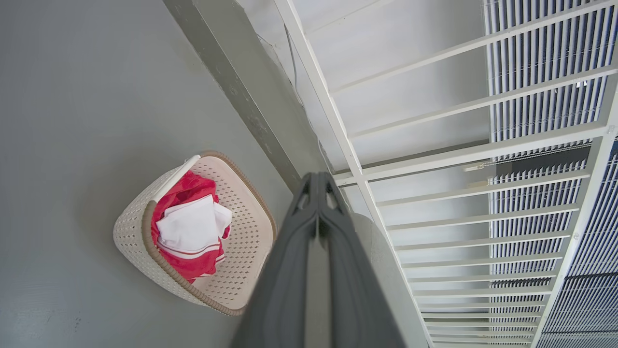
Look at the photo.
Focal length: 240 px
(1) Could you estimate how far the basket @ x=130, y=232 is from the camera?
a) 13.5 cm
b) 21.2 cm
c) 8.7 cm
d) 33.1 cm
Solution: d)
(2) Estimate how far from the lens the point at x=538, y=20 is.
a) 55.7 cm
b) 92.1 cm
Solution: a)
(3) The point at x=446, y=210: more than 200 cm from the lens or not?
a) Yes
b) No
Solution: b)
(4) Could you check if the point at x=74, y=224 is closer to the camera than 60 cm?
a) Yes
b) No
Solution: a)
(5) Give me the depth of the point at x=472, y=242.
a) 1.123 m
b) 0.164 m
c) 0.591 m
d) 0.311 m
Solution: a)
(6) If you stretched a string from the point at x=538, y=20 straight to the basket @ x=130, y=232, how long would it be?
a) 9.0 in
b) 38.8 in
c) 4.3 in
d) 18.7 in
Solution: b)
